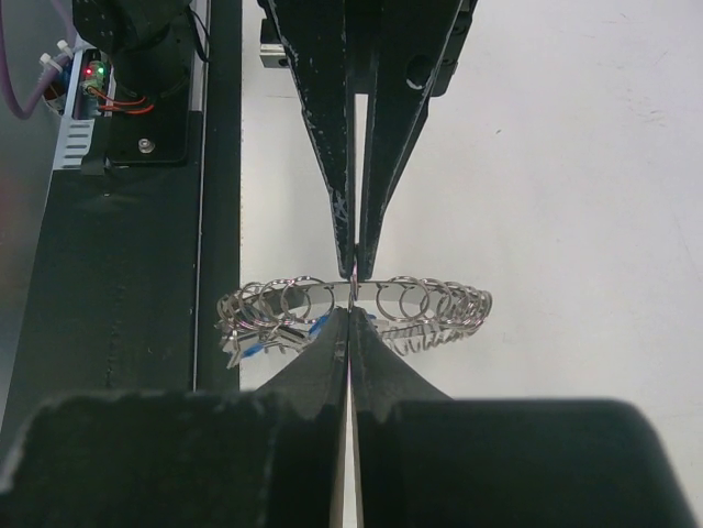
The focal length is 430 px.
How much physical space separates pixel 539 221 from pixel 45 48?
529 mm

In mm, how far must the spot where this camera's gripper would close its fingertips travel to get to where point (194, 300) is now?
242

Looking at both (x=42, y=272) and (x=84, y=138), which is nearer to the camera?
(x=42, y=272)

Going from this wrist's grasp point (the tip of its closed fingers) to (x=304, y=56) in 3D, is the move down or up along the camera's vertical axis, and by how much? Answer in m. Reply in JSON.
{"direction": "up", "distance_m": 0.077}

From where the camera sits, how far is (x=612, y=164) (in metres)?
0.46

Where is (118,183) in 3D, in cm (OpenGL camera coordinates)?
(-20.9, 7.7, -37.9)

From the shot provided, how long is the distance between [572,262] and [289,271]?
0.27 m

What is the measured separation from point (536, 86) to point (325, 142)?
451 millimetres

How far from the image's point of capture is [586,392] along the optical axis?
365 mm

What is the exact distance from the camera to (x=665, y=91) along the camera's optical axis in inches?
20.15

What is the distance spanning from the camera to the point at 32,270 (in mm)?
344

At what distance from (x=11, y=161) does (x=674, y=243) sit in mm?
639

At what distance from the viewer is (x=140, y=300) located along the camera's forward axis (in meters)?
0.34

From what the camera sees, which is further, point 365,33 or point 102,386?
point 102,386

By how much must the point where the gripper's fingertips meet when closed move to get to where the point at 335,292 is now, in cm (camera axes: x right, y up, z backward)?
(-0.6, 0.8, -3.2)

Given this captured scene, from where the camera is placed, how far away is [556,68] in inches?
19.88

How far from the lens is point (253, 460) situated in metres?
0.03

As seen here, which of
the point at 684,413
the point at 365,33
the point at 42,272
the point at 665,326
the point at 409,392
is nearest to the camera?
the point at 409,392

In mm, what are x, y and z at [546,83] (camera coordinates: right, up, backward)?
(225, 217, -494)

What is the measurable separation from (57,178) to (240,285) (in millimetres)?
189

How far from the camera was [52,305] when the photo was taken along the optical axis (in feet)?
1.10

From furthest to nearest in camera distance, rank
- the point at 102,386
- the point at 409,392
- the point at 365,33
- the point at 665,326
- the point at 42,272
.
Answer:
the point at 665,326, the point at 42,272, the point at 102,386, the point at 365,33, the point at 409,392

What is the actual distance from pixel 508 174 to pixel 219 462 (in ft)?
1.50

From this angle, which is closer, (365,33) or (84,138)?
(365,33)

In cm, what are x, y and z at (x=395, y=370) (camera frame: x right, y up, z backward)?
(0.9, -2.2, -9.4)

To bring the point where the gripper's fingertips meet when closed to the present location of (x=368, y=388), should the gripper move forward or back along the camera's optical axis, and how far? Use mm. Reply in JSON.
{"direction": "back", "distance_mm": 67}

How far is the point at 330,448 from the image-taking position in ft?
0.16
